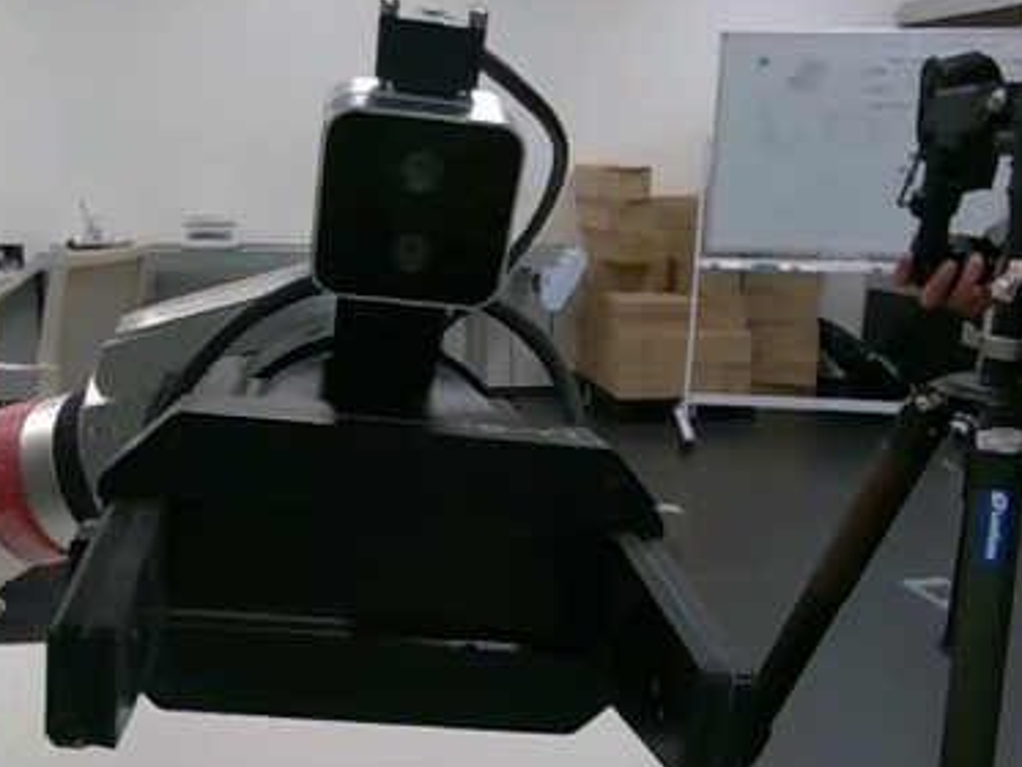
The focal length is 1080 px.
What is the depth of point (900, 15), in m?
5.285
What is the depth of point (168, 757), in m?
0.903
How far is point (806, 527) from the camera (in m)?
3.916
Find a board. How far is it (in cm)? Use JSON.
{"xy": [823, 141], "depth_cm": 459.9}
